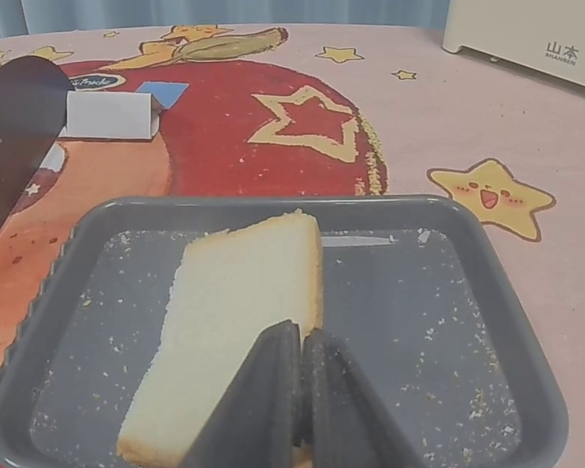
[request] I want to know how far point (x=203, y=151) is from the camera. Report lengths in inches.
[reply] 8.1in.
[request] At what distance from the camera does point (x=0, y=80) appear, in inches?
[reply] 5.3in.
[request] Order point (x=79, y=77) and point (x=553, y=39) by distance to the camera: which is closest?
[reply] Point (x=553, y=39).
[request] Say whether point (x=344, y=146) sits closer to the lens than point (x=430, y=196) does.
[reply] Nope.
[request] Is point (x=280, y=231) less than 2.9in away from where the picture was taken?
[reply] Nope.
